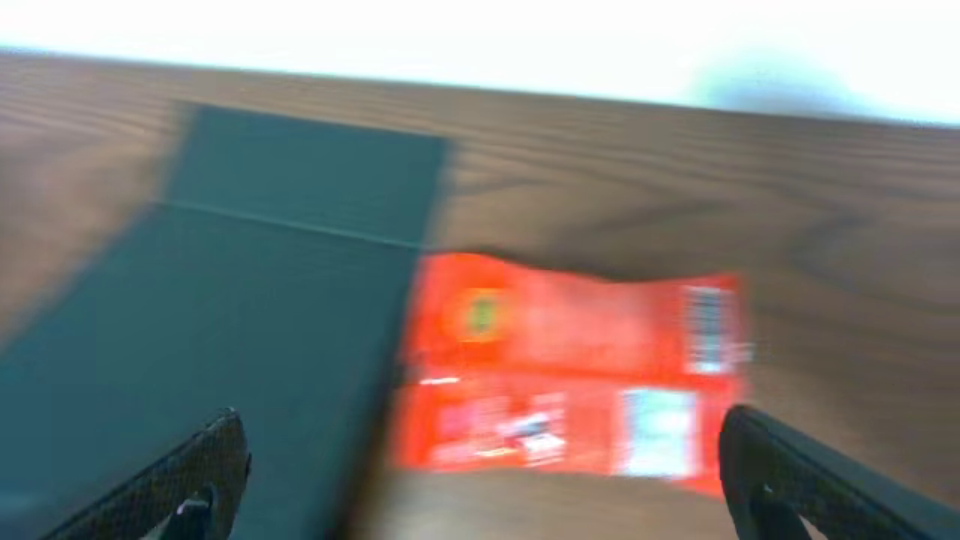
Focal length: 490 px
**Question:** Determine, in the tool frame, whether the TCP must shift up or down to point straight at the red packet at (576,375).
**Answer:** down

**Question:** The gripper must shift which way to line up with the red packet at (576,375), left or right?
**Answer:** right

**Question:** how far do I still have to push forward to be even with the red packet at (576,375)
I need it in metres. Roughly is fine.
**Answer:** 0.12

